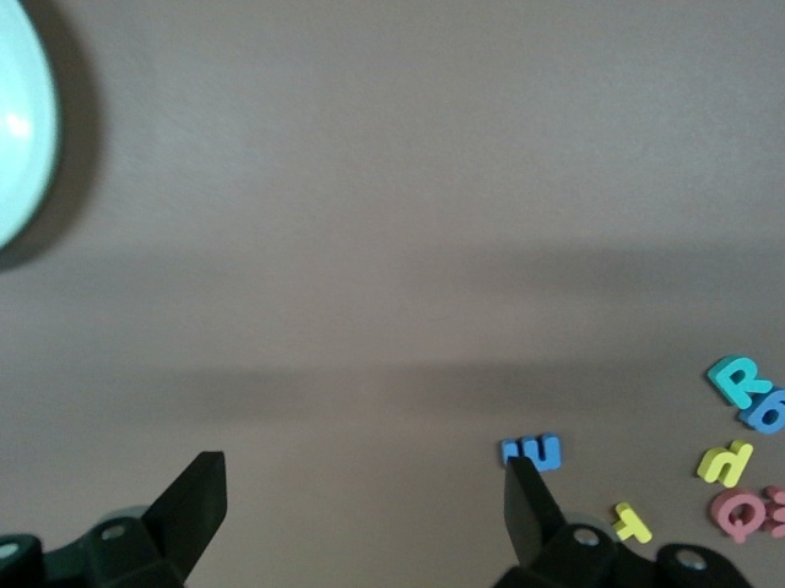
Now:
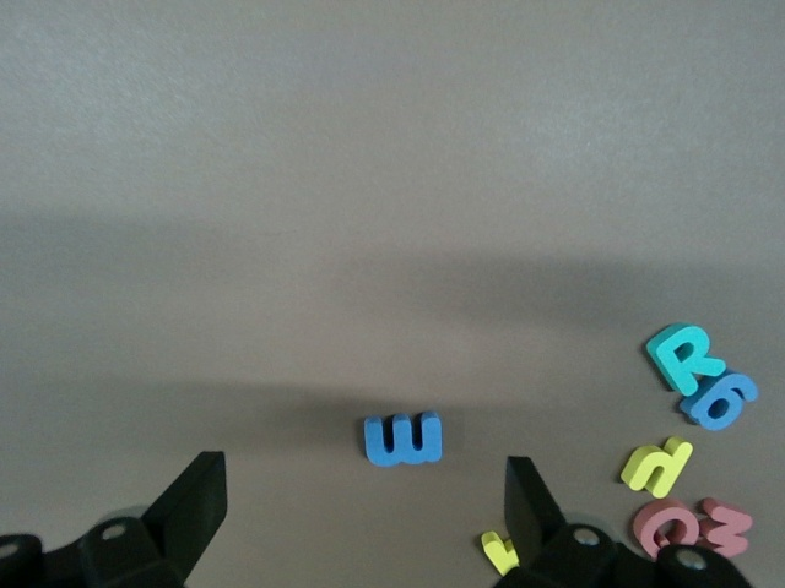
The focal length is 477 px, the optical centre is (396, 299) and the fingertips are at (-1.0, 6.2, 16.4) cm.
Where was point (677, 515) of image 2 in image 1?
[746, 500]
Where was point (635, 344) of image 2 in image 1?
[698, 373]
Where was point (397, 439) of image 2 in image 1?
[527, 453]
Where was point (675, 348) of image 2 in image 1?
[730, 374]
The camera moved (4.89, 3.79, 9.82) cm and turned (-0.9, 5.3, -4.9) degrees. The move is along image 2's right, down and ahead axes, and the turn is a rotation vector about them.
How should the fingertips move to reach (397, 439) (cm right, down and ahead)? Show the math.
In image 1: (527, 453)
Lens distortion: small
Corrected for the turn = (527, 453) rotated by (0.9, -5.3, 4.9) degrees = (467, 450)
Parallax in x = 467 - 397 = 70 px
Pixels from centre = 467 - 396 = 71 px
Depth = (focal length * move right - pixels from centre * move ahead) / parallax = (477 * 4.89 - 71 * 9.82) / 70 = (2332.53 - 697.22) / 70 = 1635.31 / 70 = 23.4 cm
Right of the camera = (x - centre x) * depth / focal length = (397 - 396) * 23.4 / 477 = 0.0 cm
Down from the camera = (y - centre y) * depth / focal length = (439 - 299) * 23.4 / 477 = 6.9 cm
Offset = (right, down, depth) - fingertips = (0.0, 6.9, 23.4) - (-1.0, 6.2, 16.4) = (1.0, 0.7, 7.0) cm
Would the fingertips close on that exact spot? no
